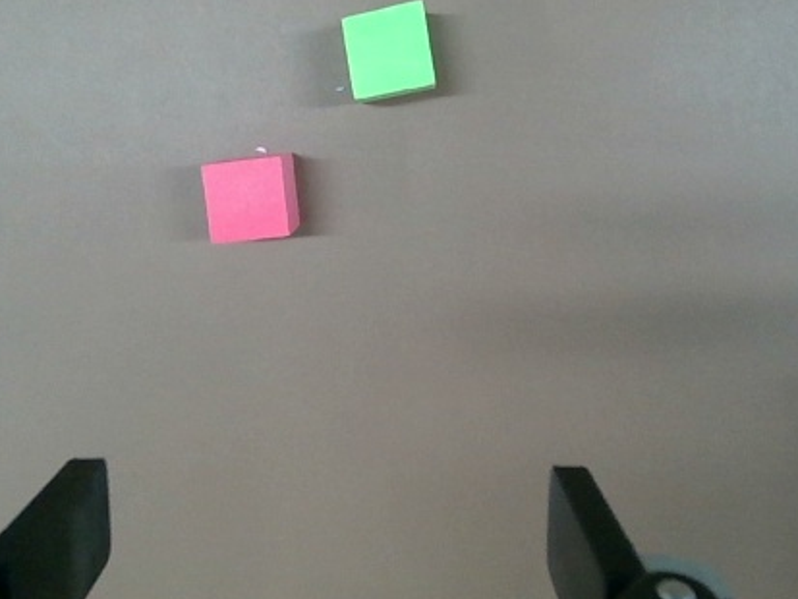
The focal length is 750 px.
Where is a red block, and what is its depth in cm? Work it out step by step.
Pixel: (248, 192)
Edges: (247, 159), (255, 238)
Apparent span = √((255 - 247)² + (238 - 159)²) = 79 px
Actual span ≈ 5.9 cm
Distance from the camera = focal length × actual span / apparent span = 750 × 5.9 / 79 = 56.0 cm
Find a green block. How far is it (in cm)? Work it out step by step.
Pixel: (385, 39)
Edges: (382, 8), (396, 96)
Apparent span = √((396 - 382)² + (96 - 8)²) = 89 px
Actual span ≈ 6.3 cm
Distance from the camera = focal length × actual span / apparent span = 750 × 6.3 / 89 = 53.1 cm
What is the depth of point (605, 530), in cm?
12.3
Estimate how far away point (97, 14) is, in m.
0.60
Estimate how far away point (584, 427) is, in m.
0.62
